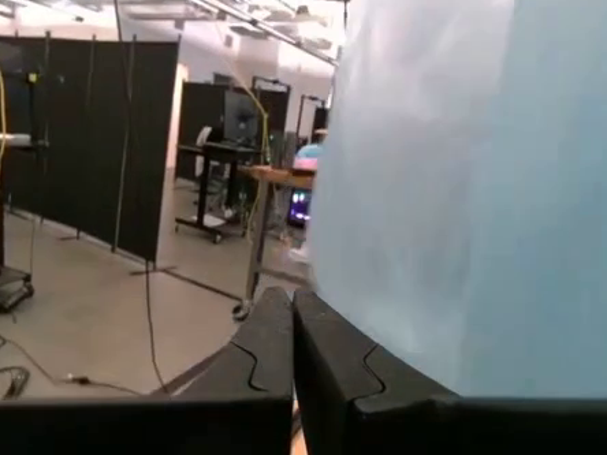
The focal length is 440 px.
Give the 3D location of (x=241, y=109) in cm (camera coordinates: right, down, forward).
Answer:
(-58.5, -109.0, 408.8)

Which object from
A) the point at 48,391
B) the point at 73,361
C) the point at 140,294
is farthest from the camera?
the point at 140,294

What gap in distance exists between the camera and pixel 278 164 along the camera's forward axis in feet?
8.812

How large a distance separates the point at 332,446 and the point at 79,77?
163.32 inches

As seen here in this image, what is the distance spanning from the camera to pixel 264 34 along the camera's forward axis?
15.538ft

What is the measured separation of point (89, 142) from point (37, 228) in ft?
3.446

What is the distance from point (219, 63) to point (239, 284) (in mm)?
2624

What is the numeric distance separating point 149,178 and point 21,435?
3625 mm

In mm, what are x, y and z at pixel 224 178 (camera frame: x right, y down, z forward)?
(-876, -542, 4835)

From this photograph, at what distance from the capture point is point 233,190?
186.33 inches

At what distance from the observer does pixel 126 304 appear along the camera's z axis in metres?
2.819

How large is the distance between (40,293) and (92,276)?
0.439 metres

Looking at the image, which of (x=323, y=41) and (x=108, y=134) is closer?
(x=108, y=134)

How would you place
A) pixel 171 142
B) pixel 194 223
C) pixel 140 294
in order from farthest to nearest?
1. pixel 194 223
2. pixel 171 142
3. pixel 140 294

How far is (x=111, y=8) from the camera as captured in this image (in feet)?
13.490

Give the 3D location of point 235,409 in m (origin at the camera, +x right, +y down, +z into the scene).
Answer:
(-0.005, 0.014, 0.035)

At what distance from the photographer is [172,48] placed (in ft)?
10.667

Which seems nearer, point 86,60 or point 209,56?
point 86,60

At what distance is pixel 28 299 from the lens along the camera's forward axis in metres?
2.643

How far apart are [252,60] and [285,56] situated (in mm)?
356

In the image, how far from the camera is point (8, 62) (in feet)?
7.288

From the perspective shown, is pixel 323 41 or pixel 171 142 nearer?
pixel 171 142

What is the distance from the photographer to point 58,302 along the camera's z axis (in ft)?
8.780
